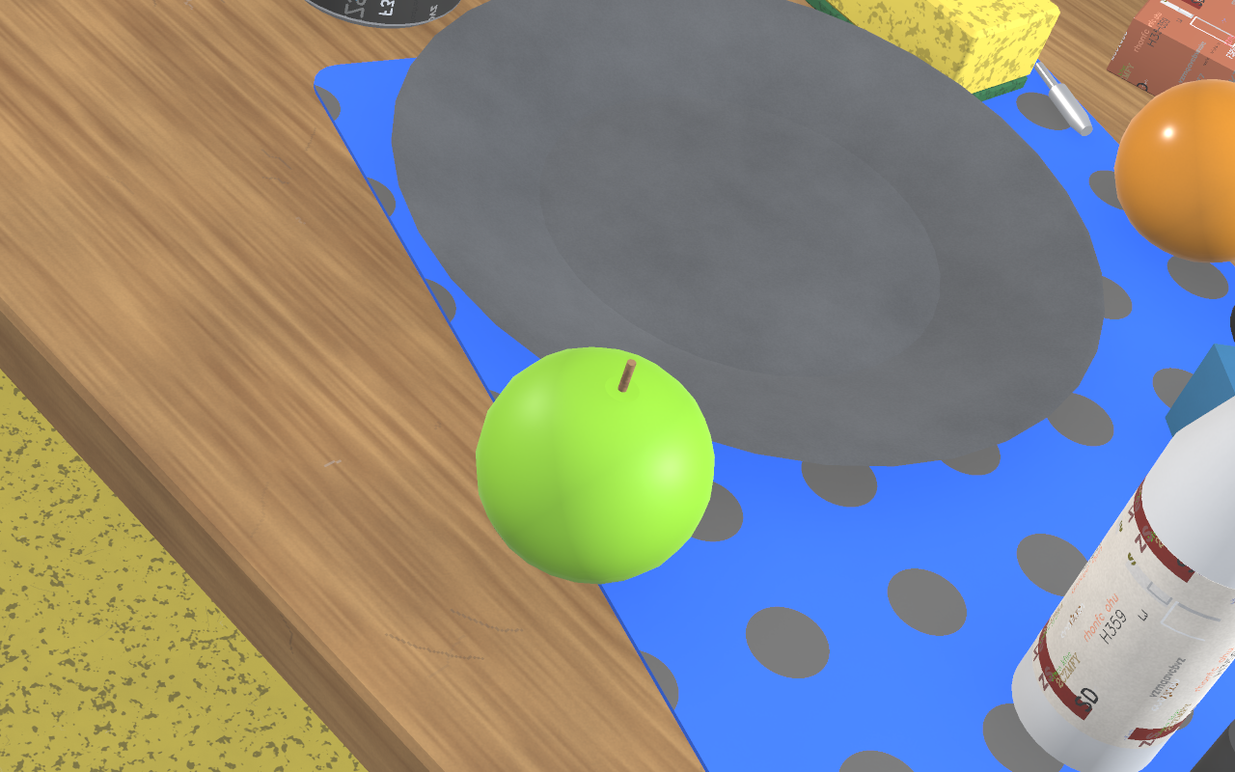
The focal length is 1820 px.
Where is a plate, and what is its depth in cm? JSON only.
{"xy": [754, 220], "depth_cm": 64.7}
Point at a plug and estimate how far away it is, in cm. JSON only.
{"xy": [1065, 102], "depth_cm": 75.1}
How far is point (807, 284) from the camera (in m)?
0.630
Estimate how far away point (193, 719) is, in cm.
136.6
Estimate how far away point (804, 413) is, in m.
0.571
